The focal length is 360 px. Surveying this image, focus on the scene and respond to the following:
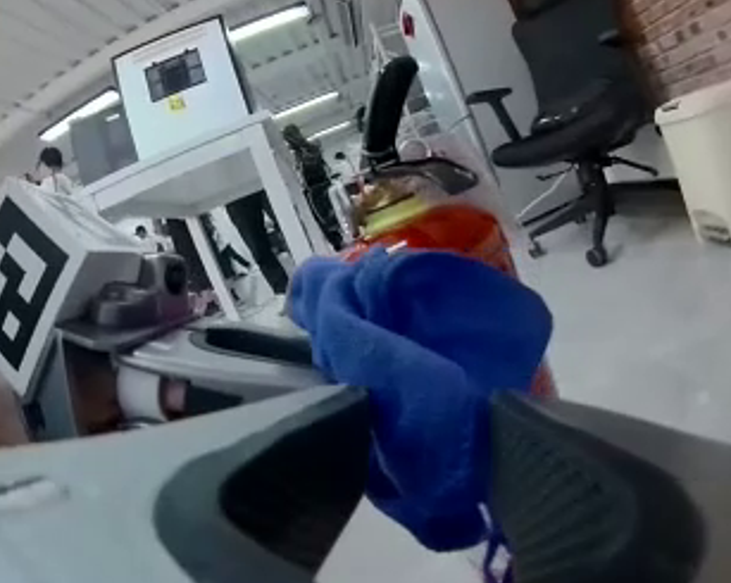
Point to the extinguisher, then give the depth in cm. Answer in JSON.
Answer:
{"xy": [439, 239], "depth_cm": 19.7}

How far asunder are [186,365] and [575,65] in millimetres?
1550

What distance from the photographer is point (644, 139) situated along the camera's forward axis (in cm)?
102.1

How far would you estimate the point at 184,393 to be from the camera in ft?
0.452

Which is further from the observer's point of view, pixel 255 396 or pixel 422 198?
pixel 422 198

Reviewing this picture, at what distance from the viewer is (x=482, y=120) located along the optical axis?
1654 mm

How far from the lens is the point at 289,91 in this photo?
12.469ft

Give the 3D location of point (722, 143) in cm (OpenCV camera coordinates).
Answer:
(80.4, -30.0, 52.5)

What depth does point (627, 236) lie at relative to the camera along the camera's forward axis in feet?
3.367

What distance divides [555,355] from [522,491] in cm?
70.2

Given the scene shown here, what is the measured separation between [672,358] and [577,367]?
0.177 metres

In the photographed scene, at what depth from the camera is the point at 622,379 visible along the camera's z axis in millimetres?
525

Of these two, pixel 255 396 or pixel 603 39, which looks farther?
pixel 603 39

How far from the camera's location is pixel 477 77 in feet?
5.260

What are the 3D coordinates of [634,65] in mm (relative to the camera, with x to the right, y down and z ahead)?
(808, -664, 757)

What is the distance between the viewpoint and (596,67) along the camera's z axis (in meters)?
0.988

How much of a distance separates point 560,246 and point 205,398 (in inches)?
55.46

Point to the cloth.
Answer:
(427, 346)

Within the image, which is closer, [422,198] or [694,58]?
[422,198]
